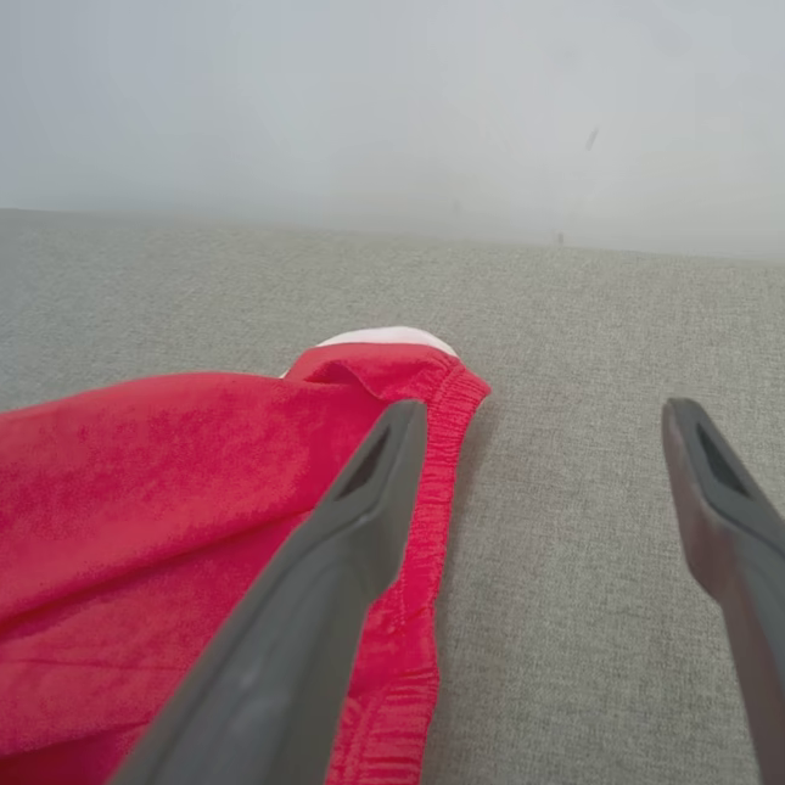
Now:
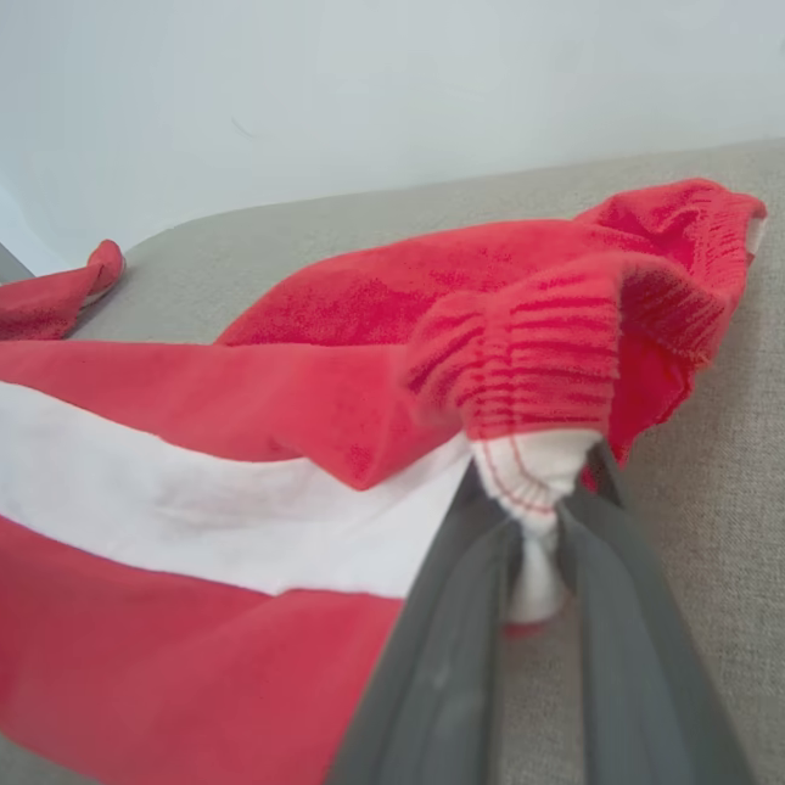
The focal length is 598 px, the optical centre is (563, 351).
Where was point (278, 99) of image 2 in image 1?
[33, 93]
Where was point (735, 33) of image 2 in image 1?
[545, 123]
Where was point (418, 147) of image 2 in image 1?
[205, 173]
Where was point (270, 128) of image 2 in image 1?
[23, 123]
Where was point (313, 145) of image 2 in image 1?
[77, 150]
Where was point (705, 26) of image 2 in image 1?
[516, 111]
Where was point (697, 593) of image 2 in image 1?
out of view
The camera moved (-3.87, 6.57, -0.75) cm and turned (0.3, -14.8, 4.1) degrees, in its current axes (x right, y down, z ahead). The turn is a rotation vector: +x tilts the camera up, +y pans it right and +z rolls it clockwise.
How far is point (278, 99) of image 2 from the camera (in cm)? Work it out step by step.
Match in image 1: (33, 93)
Lens distortion: too large to triangulate
Depth by eye ≈ 59.8 cm
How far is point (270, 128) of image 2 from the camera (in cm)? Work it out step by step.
Match in image 1: (23, 123)
Lens distortion: too large to triangulate
Depth by eye ≈ 63.0 cm
